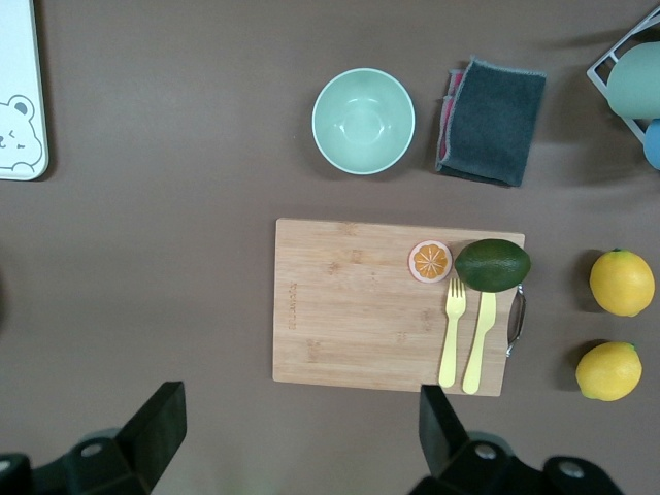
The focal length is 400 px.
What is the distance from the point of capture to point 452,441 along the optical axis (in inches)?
4.48

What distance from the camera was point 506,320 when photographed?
54.6 cm

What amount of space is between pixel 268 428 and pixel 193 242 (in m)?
0.30

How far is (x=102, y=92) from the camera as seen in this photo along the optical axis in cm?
52.4

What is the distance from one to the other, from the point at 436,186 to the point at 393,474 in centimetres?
44.0

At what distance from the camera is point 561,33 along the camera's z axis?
48.4 centimetres

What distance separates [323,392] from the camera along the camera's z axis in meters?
0.59

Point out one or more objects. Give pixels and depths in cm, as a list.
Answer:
- wooden cutting board [351,300]: 54.9 cm

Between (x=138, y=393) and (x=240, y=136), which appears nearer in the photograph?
(x=240, y=136)

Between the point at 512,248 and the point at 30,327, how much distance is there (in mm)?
691

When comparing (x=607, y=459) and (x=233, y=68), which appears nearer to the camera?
(x=233, y=68)

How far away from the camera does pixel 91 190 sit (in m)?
0.55

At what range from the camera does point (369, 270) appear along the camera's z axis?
539 millimetres

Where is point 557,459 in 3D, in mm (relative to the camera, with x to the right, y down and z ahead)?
(58, 54, 102)

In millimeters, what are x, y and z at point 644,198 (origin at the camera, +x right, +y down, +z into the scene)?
(406, -66, 515)

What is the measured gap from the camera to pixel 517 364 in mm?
567

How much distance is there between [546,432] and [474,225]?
1.091ft

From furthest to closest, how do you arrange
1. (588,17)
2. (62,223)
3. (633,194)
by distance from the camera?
(62,223) > (633,194) > (588,17)
